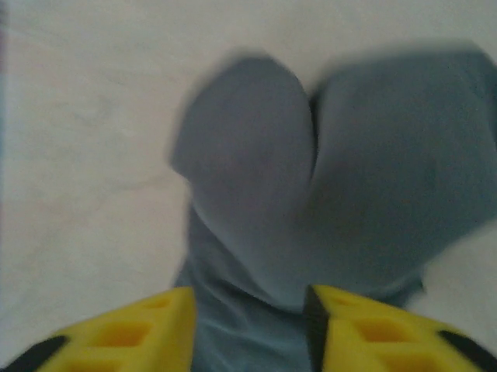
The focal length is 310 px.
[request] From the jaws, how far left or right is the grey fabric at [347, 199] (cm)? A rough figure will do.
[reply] 7 right
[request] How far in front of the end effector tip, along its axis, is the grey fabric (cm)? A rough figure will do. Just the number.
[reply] 11
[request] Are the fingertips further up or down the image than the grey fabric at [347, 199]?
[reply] down
